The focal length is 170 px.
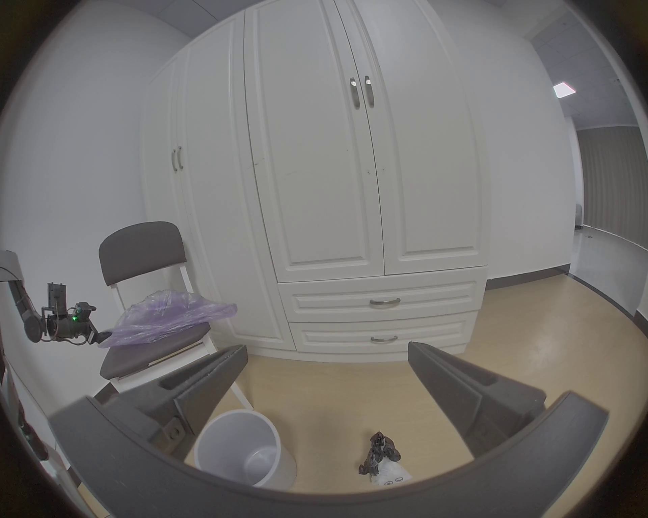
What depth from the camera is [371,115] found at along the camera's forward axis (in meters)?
0.428

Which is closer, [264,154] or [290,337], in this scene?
[264,154]

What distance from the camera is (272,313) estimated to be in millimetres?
721

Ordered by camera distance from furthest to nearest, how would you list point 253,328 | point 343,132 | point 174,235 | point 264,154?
1. point 253,328
2. point 174,235
3. point 264,154
4. point 343,132

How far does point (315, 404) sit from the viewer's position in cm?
56.0

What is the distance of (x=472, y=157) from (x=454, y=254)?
325mm

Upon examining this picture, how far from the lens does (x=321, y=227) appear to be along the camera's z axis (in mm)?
568

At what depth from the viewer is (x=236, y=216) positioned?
1.998 ft

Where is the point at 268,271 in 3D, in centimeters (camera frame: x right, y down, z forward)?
(-21.4, 4.8, 65.7)

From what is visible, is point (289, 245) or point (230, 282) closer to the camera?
point (289, 245)

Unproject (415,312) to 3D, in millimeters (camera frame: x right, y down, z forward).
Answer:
(343, 198, 592)

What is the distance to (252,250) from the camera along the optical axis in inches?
25.21

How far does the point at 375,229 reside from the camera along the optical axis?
53.9 cm

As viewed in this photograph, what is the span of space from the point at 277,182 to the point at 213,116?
1.385 ft

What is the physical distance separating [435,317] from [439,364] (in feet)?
2.210

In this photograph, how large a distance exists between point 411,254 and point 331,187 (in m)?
0.337

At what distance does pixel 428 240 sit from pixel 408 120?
38.2 cm

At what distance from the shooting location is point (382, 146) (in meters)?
0.455

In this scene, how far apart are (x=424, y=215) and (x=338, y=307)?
1.433ft

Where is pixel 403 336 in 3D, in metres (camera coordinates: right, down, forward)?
(0.324, 0.312, 0.639)

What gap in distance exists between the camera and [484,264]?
492mm

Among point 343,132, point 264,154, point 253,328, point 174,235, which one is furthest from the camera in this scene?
point 253,328

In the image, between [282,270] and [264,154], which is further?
[282,270]
